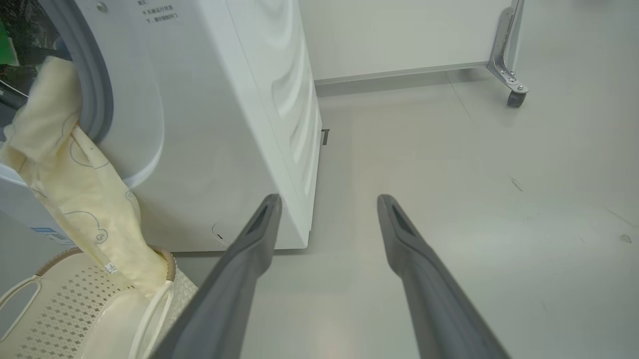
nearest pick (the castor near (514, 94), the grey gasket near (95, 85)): the grey gasket
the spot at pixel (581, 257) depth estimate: 37.3 cm
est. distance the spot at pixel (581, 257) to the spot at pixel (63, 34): 70.8 cm
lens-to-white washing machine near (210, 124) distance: 24.5 cm
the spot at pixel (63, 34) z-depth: 20.1 cm
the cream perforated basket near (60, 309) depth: 37.6 cm
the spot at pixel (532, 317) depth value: 33.1 cm
